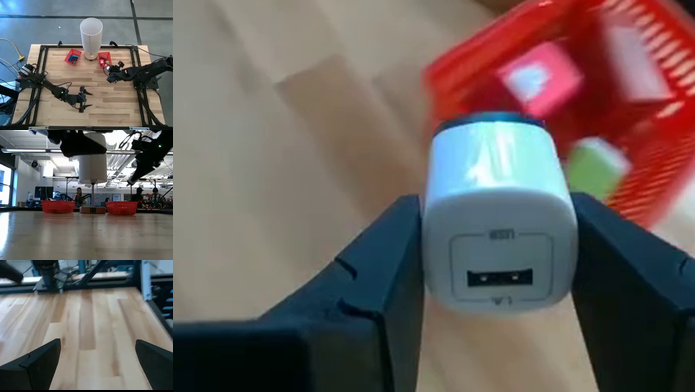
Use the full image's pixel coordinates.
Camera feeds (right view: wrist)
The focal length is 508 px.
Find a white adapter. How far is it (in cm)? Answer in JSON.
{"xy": [498, 216], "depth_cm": 9.0}
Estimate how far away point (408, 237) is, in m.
0.08
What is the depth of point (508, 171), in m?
0.09
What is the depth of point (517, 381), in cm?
22.4
